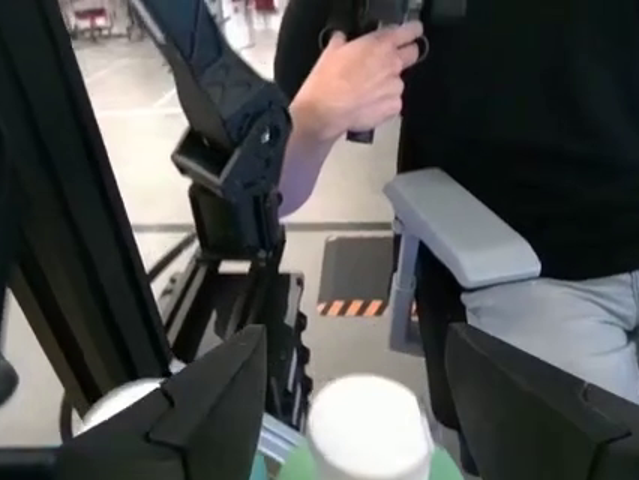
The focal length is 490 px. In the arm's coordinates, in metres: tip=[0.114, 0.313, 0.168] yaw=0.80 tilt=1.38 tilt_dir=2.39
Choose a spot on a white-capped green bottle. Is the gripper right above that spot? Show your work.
White-capped green bottle: at (369, 465)
Where the gripper would land: (370, 384)
Gap right in the picture ≈ -0.001 m
Gap up in the picture ≈ -0.020 m
Picture right, in the arm's axes = (cos(yaw), sin(yaw)) = (cos(0.80), sin(0.80)) = (0.697, 0.717)
Picture up, in the arm's axes = (-sin(yaw), cos(yaw)) = (-0.717, 0.697)
Move = gap right × picture right + gap up × picture up = -0.001 × (0.697, 0.717) + (-0.020) × (-0.717, 0.697) = (0.014, -0.015) m
Goal = tip + move = (0.114, 0.313) + (0.014, -0.015) = (0.128, 0.298) m
Distance to move = √(0.014² + (-0.015)²) = 0.021 m
Lined up (within 0.02 m)? 0.021 ≥ 0.02, so no
